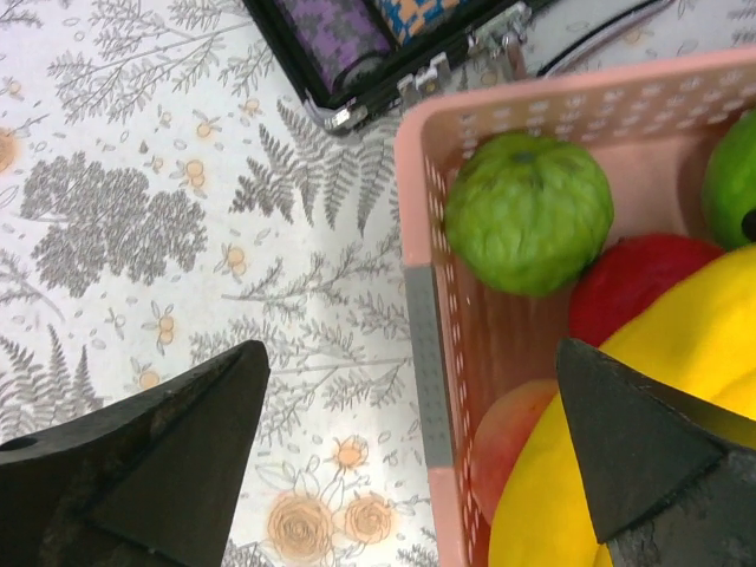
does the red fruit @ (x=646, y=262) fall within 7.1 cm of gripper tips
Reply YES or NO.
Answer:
NO
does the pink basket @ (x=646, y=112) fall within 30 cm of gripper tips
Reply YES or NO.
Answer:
YES
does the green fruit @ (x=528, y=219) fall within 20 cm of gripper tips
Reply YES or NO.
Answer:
YES
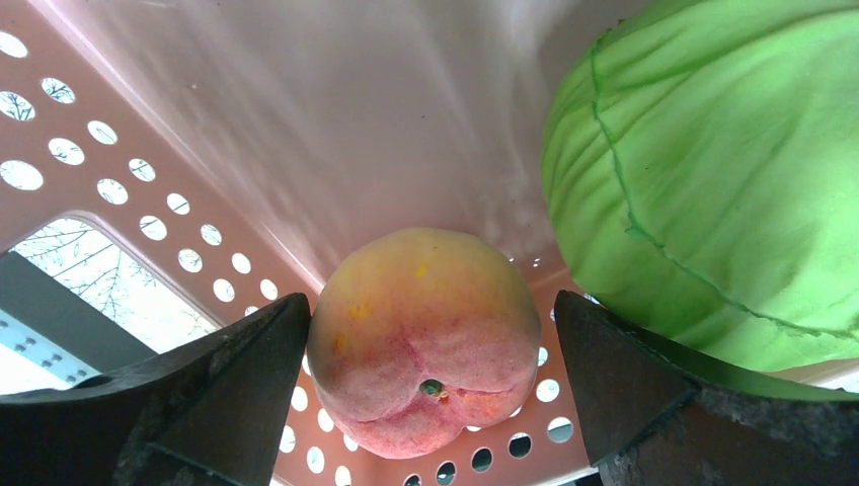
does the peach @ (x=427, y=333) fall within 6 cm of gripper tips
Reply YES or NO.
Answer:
YES
